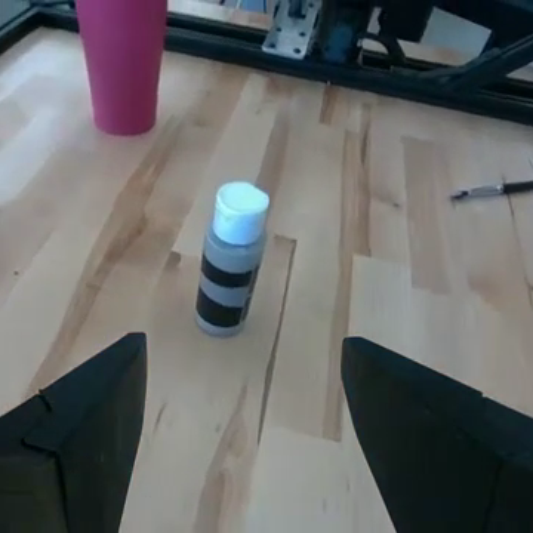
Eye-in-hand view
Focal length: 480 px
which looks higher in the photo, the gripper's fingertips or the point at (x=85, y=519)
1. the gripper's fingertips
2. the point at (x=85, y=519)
1. the gripper's fingertips
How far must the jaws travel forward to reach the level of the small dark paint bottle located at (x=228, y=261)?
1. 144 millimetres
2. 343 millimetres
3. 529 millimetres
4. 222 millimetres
1. 144 millimetres
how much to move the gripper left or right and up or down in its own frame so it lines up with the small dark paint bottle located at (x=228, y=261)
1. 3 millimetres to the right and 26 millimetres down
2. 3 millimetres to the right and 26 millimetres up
1. 3 millimetres to the right and 26 millimetres down
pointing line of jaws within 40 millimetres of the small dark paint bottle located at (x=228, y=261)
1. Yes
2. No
1. Yes
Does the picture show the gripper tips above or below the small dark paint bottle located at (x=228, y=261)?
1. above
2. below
2. below
